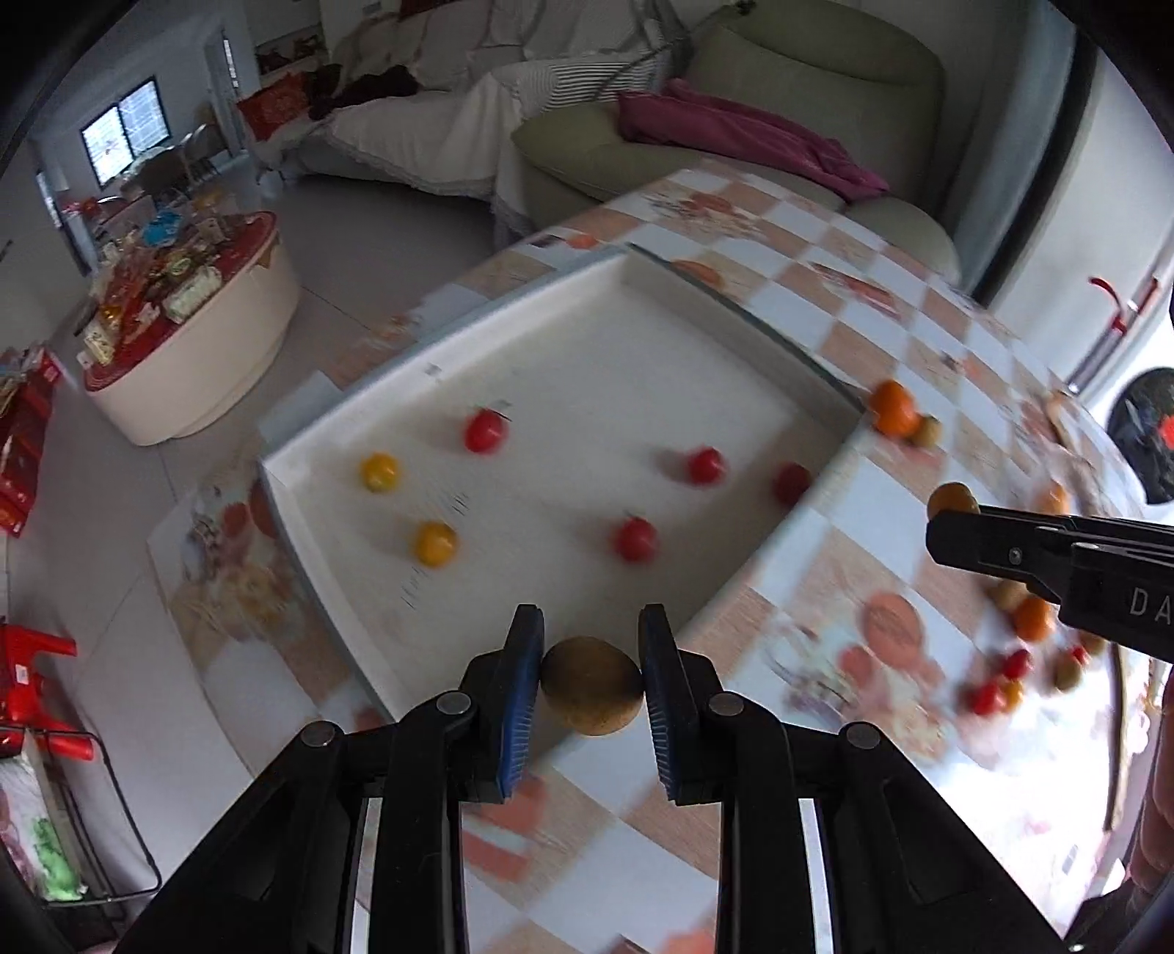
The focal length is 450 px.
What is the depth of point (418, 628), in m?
0.19
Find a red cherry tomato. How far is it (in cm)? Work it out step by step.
Pixel: (486, 428)
Endpoints: (472, 451), (498, 412)
Size in pixels = √((498 - 472)² + (451 - 412)²) = 47 px
Real size ≈ 2.4 cm
Depth = focal length × real size / size in pixels = 450 × 2.4 / 47 = 23.0 cm
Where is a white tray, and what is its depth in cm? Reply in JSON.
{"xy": [617, 365], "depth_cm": 27.4}
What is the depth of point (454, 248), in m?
1.29
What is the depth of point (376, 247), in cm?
131.7
